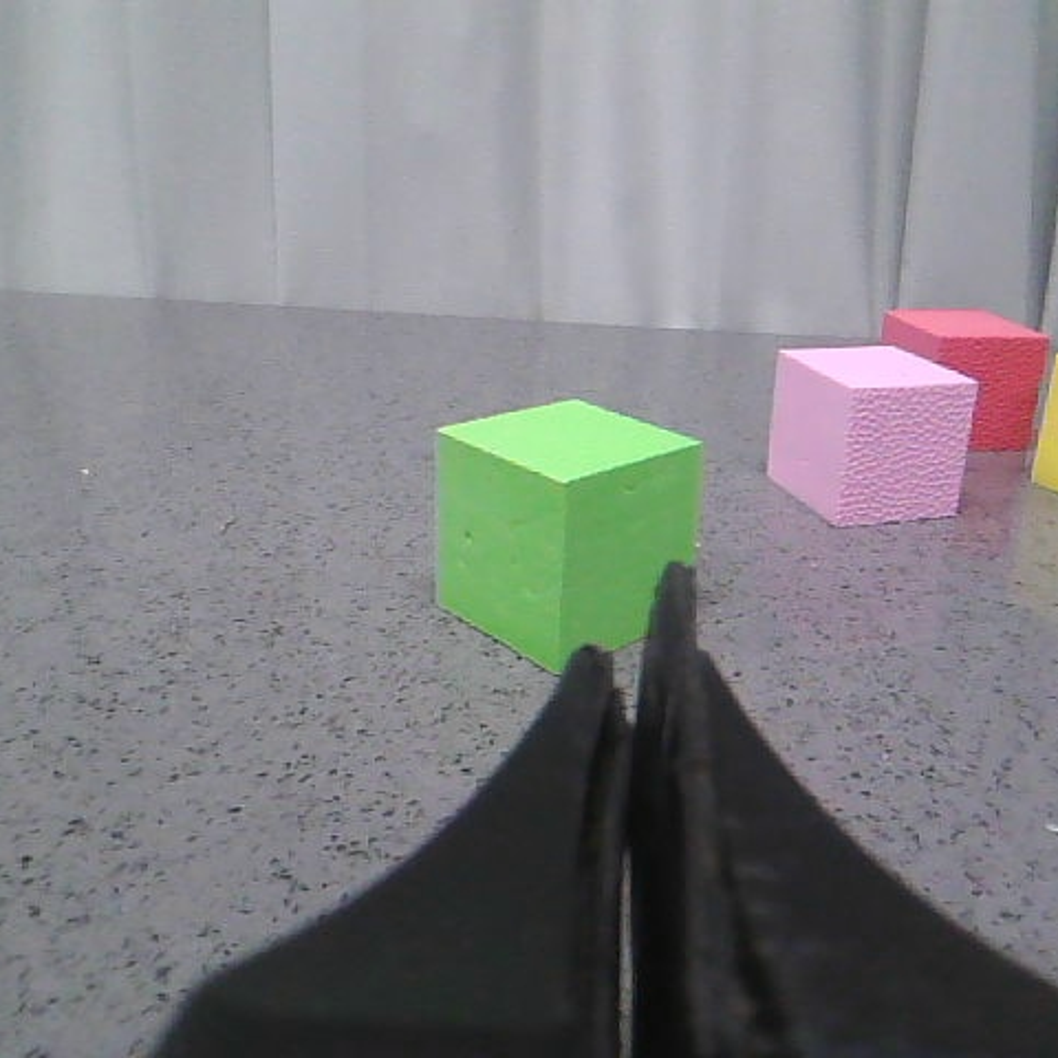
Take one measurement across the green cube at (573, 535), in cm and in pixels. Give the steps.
Physical size ~ 8.1 cm
Opposite edges: (439, 535), (695, 535)
Size in pixels = 695 - 439 = 256 px
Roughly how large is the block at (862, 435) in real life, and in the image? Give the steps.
Physical size ~ 8.2 cm
Opposite edges: (773, 427), (966, 446)
Size in pixels = sqrt((966 - 773)**2 + (446 - 427)**2) = 194 px
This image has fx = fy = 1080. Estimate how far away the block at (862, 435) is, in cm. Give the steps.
Distance = focal length * physical size / size in pixels = 1080 * 8.2 / 194 = 45.6 cm
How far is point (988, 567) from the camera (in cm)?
41.6
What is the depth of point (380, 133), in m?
0.742
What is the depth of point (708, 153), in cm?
75.2
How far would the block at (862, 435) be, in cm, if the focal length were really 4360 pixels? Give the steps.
Distance = focal length * physical size / size in pixels = 4360 * 8.2 / 194 = 184.3 cm
